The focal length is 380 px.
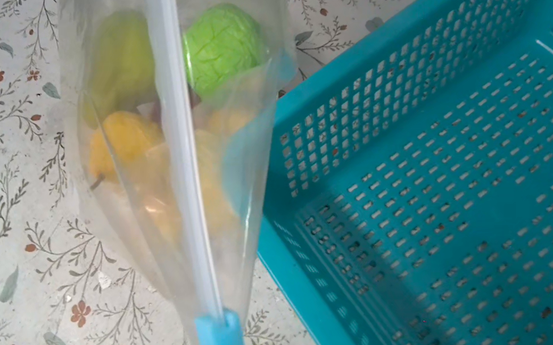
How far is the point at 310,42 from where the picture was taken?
39.9 cm

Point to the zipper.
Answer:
(173, 102)

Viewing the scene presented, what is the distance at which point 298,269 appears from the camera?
21.3cm

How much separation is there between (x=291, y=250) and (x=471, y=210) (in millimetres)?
183

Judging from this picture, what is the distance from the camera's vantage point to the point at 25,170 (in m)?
0.35

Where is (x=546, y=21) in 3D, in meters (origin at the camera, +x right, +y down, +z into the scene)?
(0.229, -0.123, 0.371)

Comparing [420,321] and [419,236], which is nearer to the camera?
[420,321]

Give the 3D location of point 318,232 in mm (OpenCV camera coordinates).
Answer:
(31, 46, 324)

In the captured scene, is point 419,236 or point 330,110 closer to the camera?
point 330,110

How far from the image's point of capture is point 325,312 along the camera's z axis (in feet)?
0.67

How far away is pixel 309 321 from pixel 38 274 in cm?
25.1

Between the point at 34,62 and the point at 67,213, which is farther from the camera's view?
the point at 34,62

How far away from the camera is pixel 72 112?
1.204 ft

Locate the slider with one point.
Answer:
(221, 344)

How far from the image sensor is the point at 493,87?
1.219ft

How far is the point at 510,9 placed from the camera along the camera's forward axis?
344mm

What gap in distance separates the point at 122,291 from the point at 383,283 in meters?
0.21

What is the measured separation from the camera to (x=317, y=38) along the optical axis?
40.0 centimetres

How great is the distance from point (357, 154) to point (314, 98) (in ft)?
0.33
